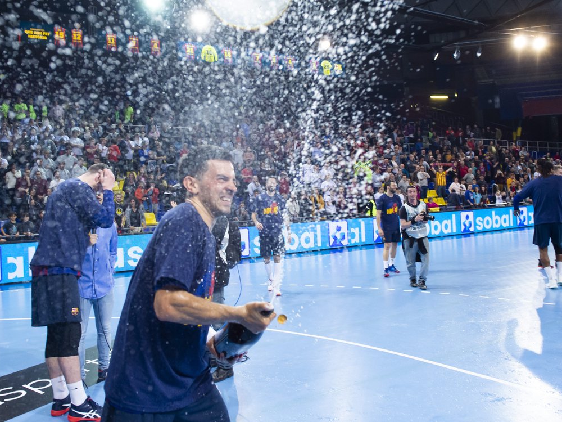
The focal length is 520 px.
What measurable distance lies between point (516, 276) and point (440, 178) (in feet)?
41.6

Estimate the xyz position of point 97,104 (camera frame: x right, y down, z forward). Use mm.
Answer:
(-7105, -4104, 20220)

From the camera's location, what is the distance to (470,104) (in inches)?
1316

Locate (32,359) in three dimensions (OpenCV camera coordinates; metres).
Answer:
(-2.68, 1.60, 5.64)

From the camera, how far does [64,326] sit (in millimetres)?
3820

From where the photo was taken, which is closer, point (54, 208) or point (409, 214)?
point (54, 208)

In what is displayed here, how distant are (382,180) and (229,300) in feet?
38.3

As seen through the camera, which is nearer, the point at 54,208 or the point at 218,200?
the point at 218,200

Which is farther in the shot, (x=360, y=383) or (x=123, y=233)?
(x=123, y=233)

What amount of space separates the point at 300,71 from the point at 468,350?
74.8 ft

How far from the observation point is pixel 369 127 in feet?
87.0

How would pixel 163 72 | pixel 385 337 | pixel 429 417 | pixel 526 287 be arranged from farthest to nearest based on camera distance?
pixel 163 72 → pixel 526 287 → pixel 385 337 → pixel 429 417

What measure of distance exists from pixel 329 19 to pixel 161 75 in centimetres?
880

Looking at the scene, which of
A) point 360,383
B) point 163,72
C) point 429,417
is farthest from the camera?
point 163,72

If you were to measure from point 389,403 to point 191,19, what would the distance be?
65.4 ft

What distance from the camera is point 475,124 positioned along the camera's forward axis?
33152 millimetres

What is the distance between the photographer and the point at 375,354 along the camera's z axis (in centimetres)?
519

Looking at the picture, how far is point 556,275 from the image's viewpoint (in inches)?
354

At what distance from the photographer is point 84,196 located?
3.81 meters

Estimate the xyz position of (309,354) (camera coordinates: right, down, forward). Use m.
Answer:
(0.30, 1.47, 5.31)

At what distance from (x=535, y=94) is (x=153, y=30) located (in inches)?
976

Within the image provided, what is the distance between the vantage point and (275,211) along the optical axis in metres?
8.88

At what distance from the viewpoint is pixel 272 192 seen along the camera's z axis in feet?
28.6
